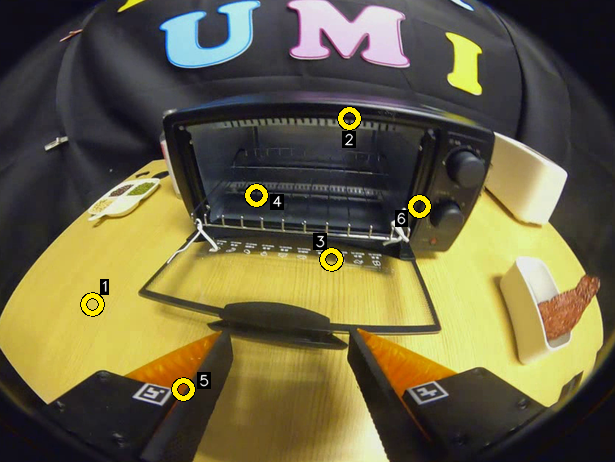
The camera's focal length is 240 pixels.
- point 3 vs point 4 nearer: point 3
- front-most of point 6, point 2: point 2
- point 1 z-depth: 19.2 centimeters
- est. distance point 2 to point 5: 22.4 centimeters
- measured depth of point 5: 6.9 centimeters
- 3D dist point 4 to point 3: 15.2 centimeters
